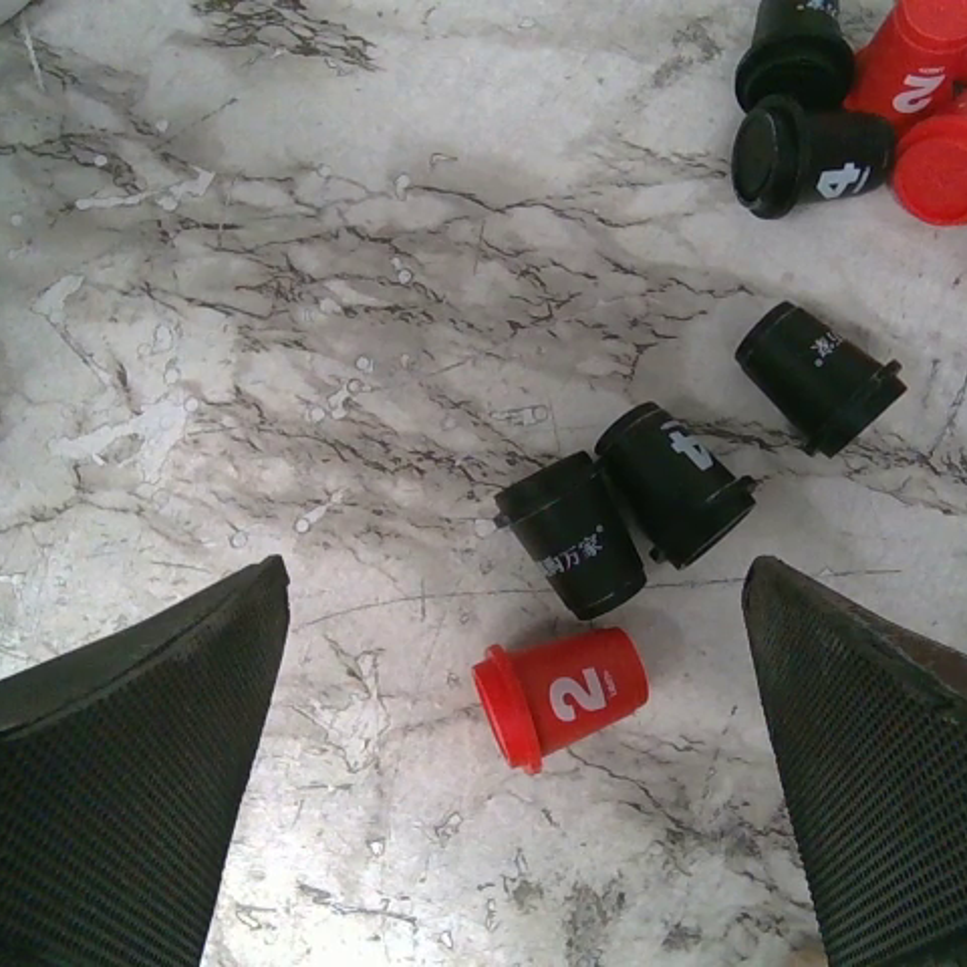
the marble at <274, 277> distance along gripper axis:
0.14 meters
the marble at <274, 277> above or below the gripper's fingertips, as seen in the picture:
above
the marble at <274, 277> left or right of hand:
left
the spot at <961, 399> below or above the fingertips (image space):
above
